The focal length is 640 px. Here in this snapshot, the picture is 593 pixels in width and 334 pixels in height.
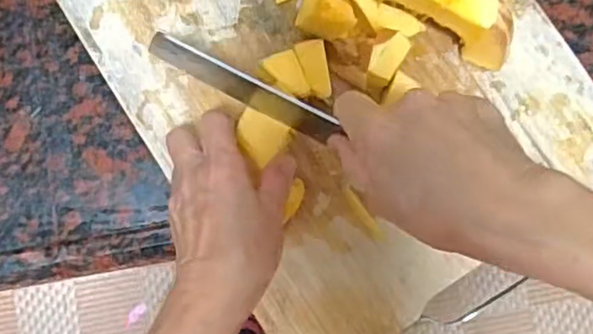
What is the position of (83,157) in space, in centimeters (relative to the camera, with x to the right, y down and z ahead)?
(-15.8, -0.7, 46.3)

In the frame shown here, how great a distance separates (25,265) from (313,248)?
0.686 ft

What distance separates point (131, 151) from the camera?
466 mm

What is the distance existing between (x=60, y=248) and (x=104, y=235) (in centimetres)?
3.3

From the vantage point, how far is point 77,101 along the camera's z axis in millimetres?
467

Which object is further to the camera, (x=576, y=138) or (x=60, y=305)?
(x=60, y=305)

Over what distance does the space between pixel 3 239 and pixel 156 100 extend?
0.153 metres

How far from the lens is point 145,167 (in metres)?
0.465

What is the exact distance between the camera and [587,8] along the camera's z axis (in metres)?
0.495

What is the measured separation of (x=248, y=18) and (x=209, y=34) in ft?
0.099

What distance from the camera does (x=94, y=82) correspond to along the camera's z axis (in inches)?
18.53

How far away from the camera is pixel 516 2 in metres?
0.467

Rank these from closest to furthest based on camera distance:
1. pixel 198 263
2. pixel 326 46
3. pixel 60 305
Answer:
pixel 198 263 < pixel 326 46 < pixel 60 305

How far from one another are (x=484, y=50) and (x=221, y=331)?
0.254m

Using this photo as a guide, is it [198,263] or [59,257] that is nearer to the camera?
[198,263]

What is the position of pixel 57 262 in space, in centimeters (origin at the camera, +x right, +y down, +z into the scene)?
(-17.5, 7.0, 45.7)

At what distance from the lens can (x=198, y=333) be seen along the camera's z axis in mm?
325

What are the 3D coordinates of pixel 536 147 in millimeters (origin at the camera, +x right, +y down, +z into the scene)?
(167, -14, 456)

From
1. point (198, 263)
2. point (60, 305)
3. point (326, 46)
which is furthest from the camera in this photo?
point (60, 305)

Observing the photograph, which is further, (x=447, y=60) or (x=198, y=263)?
(x=447, y=60)

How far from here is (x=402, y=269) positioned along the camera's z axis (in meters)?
0.446

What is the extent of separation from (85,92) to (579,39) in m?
0.373

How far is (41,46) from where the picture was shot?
1.532ft
